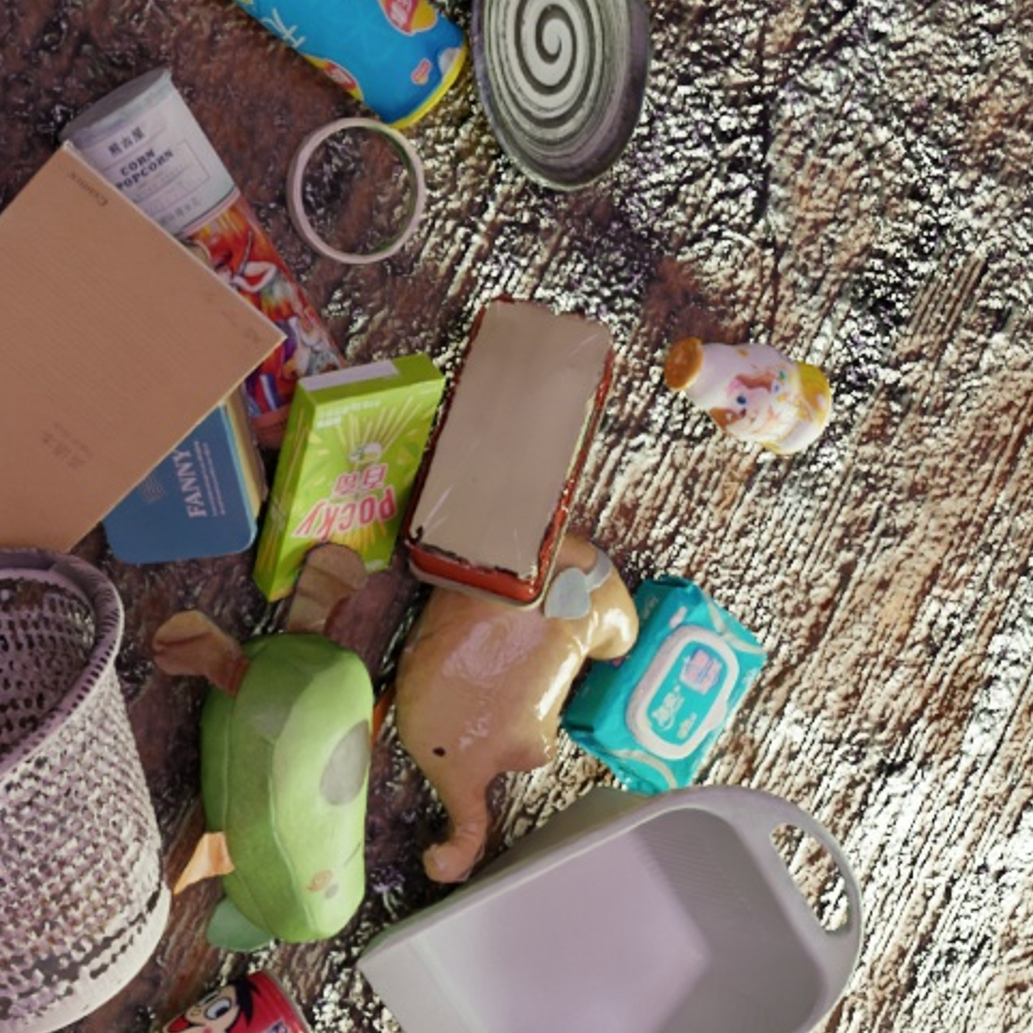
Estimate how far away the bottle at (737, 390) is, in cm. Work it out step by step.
Endpoints: (667, 356), (828, 424)
True size ≈ 11.2 cm
Apparent size = √((828 − 667)² + (424 − 356)²) = 175 px
Focal length ≈ 1970 px
Depth = focal length × true size / apparent size = 1970 × 11.2 / 175 = 126.1 cm
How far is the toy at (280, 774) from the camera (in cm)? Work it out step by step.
Endpoints: (310, 552), (344, 927)
True size ≈ 21.8 cm
Apparent size = √((344 − 310)² + (927 − 552)²) = 377 px
Depth = focal length × true size / apparent size = 1970 × 21.8 / 377 = 113.9 cm
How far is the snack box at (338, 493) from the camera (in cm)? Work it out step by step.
Endpoints: (358, 365), (286, 596)
True size ≈ 13.9 cm
Apparent size = √((358 − 286)² + (596 − 365)²) = 242 px
Depth = focal length × true size / apparent size = 1970 × 13.9 / 242 = 113.2 cm
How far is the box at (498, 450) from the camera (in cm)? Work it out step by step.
Endpoints: (552, 309), (464, 588)
True size ≈ 17.1 cm
Apparent size = √((552 − 464)² + (588 − 309)²) = 293 px
Depth = focal length × true size / apparent size = 1970 × 17.1 / 293 = 115.0 cm
